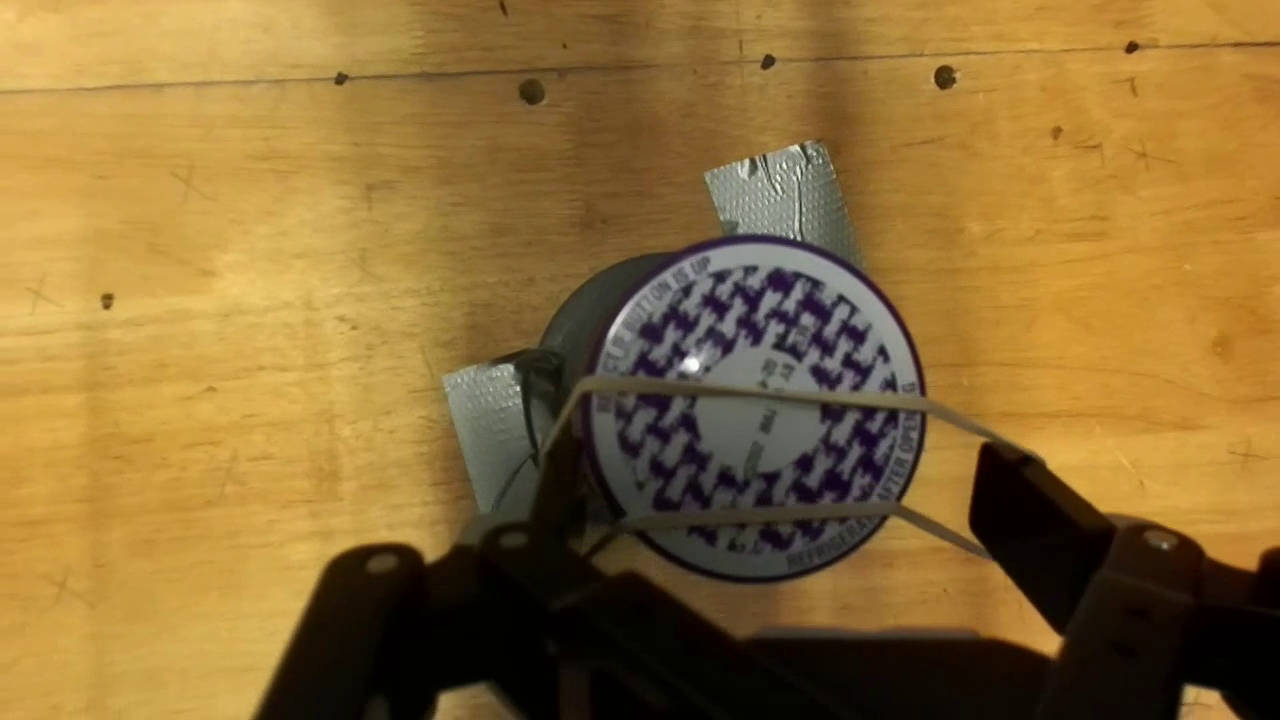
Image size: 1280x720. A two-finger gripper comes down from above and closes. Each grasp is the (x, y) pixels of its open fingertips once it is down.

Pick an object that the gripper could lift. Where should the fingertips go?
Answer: [[707, 598], [745, 218]]

